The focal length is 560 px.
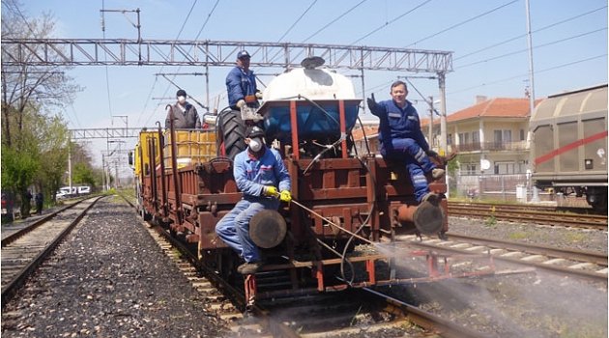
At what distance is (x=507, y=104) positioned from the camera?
182 feet

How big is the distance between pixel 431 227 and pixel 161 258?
696 cm

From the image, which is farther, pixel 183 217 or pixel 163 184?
pixel 163 184

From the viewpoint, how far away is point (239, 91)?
729cm

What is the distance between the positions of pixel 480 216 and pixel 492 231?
3454 millimetres

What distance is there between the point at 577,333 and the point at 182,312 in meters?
4.28

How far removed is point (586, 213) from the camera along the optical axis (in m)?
17.7

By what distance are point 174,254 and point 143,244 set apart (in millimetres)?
2622

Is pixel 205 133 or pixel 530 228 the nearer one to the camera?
pixel 205 133

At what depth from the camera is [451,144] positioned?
55250 millimetres

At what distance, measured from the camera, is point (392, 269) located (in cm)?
625

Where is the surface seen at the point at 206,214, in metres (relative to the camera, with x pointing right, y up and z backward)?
(-1.05, -0.49, -6.00)

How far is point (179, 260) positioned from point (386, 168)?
5.90m

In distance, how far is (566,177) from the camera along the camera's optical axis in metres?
17.7

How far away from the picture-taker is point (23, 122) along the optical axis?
35.1 metres

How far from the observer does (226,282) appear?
293 inches

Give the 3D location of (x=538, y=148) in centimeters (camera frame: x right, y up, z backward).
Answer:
(788, 70, -1889)

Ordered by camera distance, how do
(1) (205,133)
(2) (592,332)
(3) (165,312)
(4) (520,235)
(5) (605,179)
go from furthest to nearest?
(5) (605,179)
(4) (520,235)
(1) (205,133)
(3) (165,312)
(2) (592,332)

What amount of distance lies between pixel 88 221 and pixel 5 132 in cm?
989

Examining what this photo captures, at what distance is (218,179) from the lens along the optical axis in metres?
6.25

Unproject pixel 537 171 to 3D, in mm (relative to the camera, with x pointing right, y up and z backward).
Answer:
(7903, -82, -19031)

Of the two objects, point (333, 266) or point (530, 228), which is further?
point (530, 228)

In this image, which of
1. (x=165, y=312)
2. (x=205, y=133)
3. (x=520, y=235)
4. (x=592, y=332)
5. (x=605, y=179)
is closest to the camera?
(x=592, y=332)
